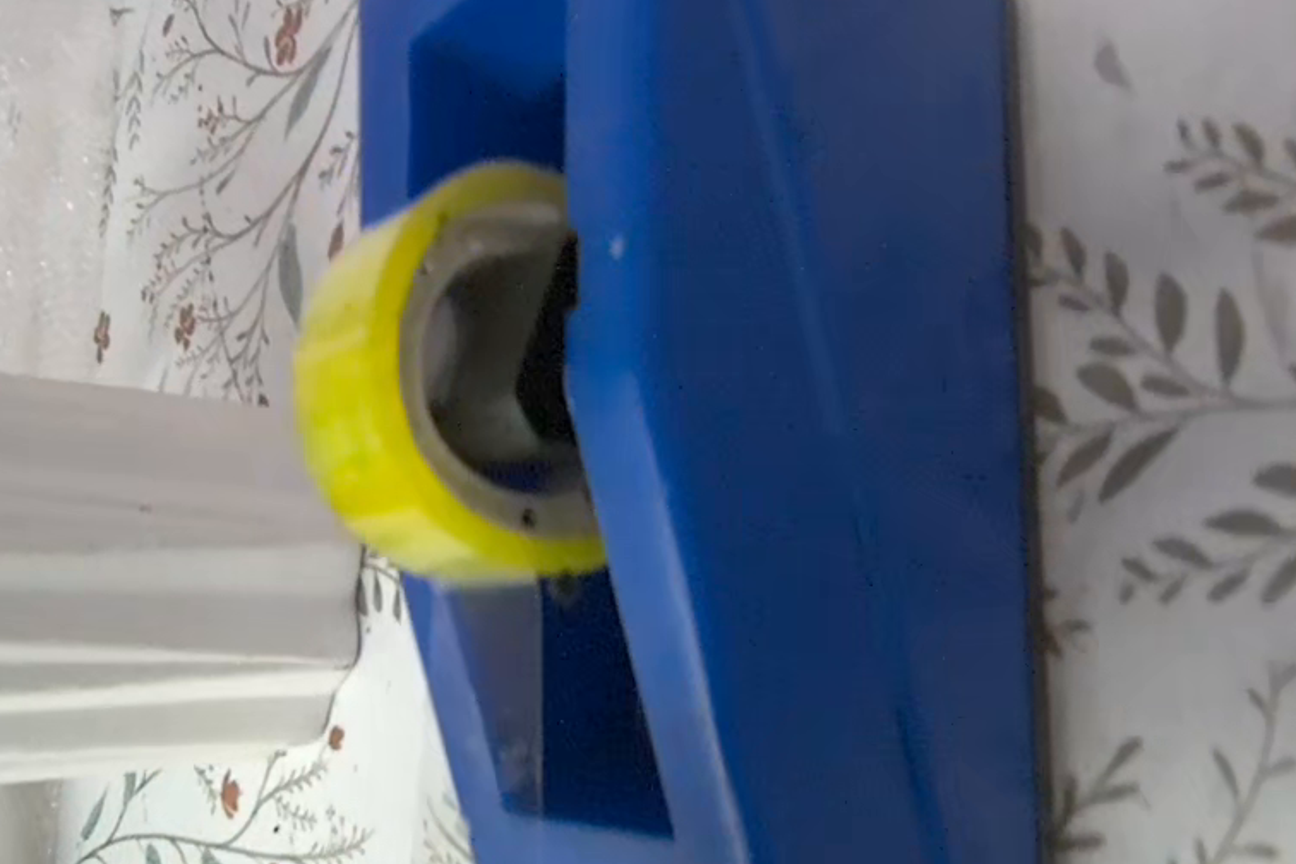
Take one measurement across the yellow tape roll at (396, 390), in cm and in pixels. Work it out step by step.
Physical size ≈ 2.9 cm
Edges: (293, 394), (561, 368)
Apparent size = sqrt((561 - 293)^2 + (394 - 368)^2) = 269 px
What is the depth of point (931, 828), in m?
0.123
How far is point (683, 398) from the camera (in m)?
0.107
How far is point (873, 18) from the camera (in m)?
0.127
